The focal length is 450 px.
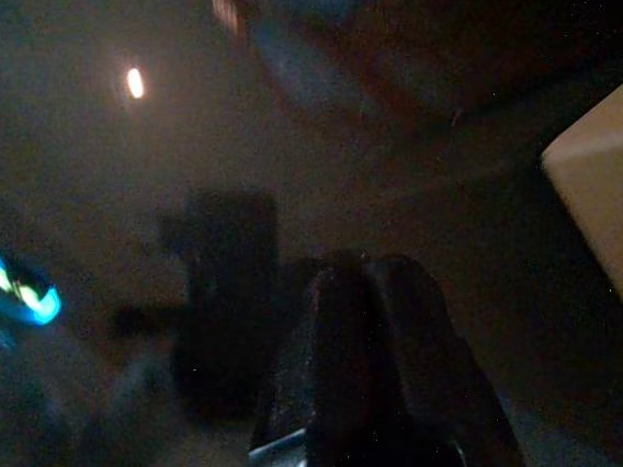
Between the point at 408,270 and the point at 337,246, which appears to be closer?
the point at 408,270

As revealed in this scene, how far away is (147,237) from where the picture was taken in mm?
109

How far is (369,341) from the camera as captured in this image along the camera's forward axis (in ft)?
0.226

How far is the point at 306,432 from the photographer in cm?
5.5

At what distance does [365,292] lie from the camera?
0.081 metres

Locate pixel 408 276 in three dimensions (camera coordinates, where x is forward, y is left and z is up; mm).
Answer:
(79, -18, -8)

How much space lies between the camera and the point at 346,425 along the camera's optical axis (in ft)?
0.184

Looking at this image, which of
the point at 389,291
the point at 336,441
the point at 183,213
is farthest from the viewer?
the point at 183,213

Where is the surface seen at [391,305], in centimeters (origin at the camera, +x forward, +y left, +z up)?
(7.3, -1.3, -1.2)

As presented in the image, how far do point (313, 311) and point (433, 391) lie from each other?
23 mm

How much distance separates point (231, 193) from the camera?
114 mm

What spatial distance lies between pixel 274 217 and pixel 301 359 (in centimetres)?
5.7

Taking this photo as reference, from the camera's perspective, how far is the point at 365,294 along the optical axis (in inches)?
3.18

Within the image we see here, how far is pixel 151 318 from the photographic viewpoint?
109 mm

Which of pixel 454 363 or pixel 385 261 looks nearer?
pixel 454 363

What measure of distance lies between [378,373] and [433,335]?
0.010m

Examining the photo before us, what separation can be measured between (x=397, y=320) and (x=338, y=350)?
1.1cm

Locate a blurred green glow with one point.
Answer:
(19, 291)
